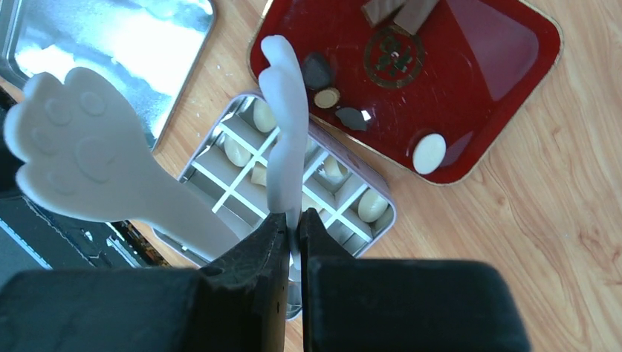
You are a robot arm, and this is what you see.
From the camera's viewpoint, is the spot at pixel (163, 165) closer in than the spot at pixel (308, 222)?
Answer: nope
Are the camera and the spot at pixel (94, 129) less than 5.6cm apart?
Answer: nope
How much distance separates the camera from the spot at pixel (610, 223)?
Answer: The distance between the camera and the spot at pixel (610, 223) comes out to 33.3cm.
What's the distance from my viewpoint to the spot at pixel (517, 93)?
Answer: Seen from the camera, the spot at pixel (517, 93) lies at a depth of 29.3cm.
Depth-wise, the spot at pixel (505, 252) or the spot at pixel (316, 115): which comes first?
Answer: Out of the spot at pixel (505, 252) and the spot at pixel (316, 115), closest to the camera is the spot at pixel (316, 115).
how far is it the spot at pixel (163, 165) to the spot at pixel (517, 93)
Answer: The distance separating the spot at pixel (163, 165) and the spot at pixel (517, 93) is roughly 36.7cm.
